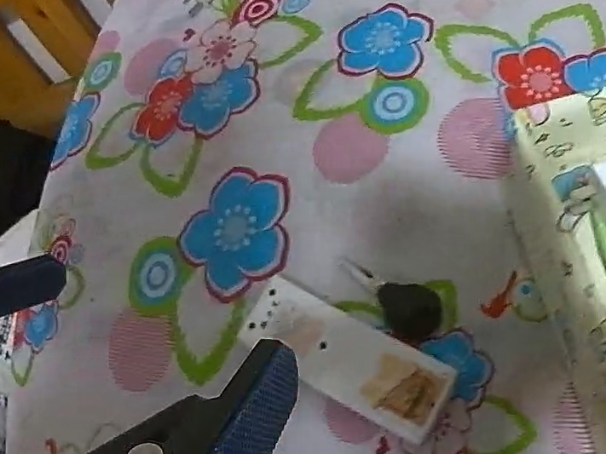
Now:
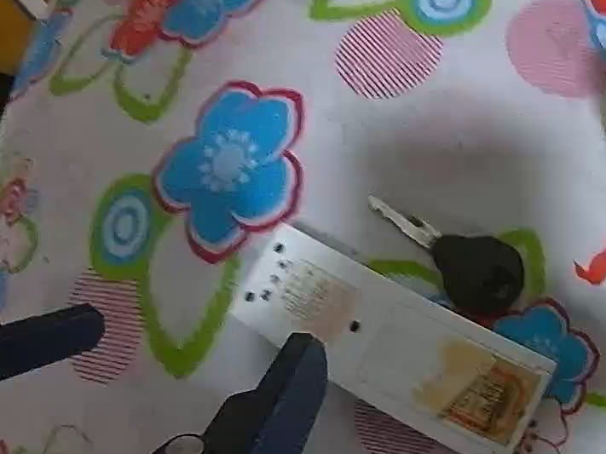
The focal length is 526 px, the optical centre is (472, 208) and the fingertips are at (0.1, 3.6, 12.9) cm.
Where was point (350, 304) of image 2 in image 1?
[320, 331]
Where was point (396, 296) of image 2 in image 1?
[350, 325]
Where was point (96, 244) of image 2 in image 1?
[134, 288]
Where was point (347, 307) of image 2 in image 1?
[318, 333]
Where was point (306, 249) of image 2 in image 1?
[291, 294]
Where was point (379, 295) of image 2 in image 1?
[338, 325]
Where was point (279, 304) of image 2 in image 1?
[271, 331]
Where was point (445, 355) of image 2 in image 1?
[380, 364]
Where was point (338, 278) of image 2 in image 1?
[312, 314]
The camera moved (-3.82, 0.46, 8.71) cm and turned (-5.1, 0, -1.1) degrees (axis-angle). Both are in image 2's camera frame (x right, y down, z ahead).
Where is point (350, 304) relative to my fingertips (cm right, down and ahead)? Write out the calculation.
Match in image 1: (320, 331)
Lens distortion: too large to triangulate
Depth ~ 18.7 cm
Right of the camera ~ -4.5 cm
Down from the camera ~ 3.5 cm
Offset = (right, down, depth) - fingertips = (-4.5, 3.5, 18.7) - (0.1, 3.6, 12.9) = (-4.6, -0.1, 5.8) cm
Between the fingers? no
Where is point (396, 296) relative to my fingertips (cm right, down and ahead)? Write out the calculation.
Match in image 1: (350, 325)
Lens distortion: too large to triangulate
Depth ~ 18.7 cm
Right of the camera = (x - centre x) * depth / focal length = (396 - 472) * 18.7 / 526 = -2.7 cm
Down from the camera = (y - centre y) * depth / focal length = (296 - 208) * 18.7 / 526 = 3.1 cm
Offset = (right, down, depth) - fingertips = (-2.7, 3.1, 18.7) - (0.1, 3.6, 12.9) = (-2.8, -0.5, 5.8) cm
Between the fingers? no
